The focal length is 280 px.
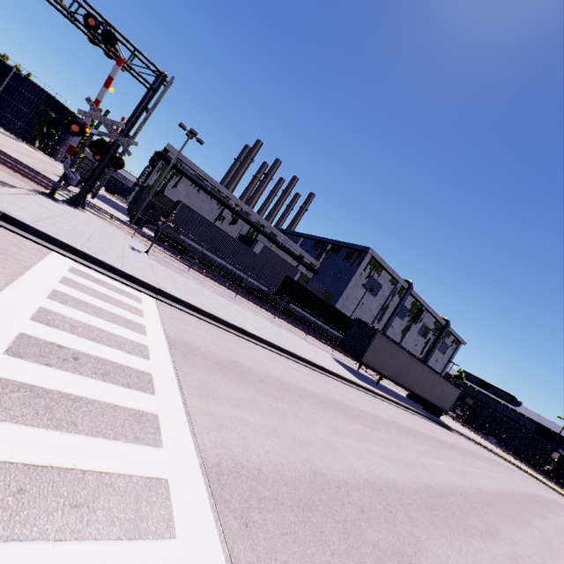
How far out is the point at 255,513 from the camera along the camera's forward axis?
3.27 metres

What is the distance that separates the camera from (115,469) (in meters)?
2.76

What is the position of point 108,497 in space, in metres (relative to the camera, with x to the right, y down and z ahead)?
(-1.52, 1.89, 2.47)

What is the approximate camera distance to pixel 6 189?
970cm

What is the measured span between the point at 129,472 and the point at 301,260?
47.6 m

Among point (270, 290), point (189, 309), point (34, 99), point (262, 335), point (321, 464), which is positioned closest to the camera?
point (321, 464)

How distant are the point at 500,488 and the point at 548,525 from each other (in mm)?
1865

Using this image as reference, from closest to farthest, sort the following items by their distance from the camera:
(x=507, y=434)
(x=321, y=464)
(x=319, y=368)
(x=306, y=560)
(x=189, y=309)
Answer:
(x=306, y=560) → (x=321, y=464) → (x=189, y=309) → (x=319, y=368) → (x=507, y=434)

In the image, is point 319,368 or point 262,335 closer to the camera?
point 262,335

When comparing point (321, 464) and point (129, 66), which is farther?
point (129, 66)

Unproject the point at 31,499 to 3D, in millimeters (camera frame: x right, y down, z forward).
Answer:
(-1891, 1638, 2127)

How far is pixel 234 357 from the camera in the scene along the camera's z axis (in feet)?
27.2

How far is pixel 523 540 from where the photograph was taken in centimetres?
835

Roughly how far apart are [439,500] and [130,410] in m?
8.10

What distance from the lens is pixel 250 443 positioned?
4.56 meters

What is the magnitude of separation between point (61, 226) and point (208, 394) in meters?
8.41

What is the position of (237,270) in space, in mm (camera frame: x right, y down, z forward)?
(-4278, -1144, 27109)

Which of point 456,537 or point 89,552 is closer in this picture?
point 89,552

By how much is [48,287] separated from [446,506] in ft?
34.5

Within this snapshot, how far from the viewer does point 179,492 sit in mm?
2945

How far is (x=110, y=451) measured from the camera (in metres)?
2.91

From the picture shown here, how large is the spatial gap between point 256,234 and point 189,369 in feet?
136

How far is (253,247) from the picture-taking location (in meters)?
37.8
